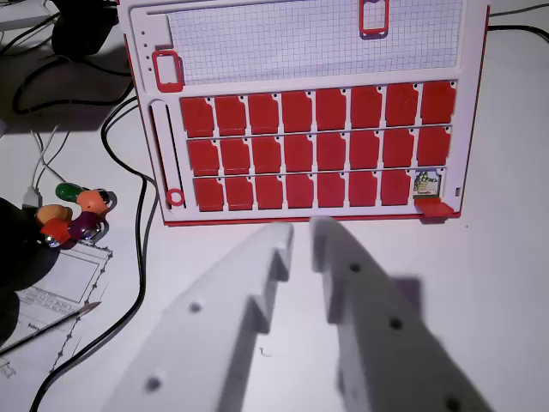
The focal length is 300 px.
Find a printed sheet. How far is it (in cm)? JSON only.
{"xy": [60, 292], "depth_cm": 30.3}
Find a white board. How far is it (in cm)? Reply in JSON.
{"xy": [469, 129], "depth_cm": 26.8}
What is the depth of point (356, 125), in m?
0.274
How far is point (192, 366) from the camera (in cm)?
5.2
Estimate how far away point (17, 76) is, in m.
0.453
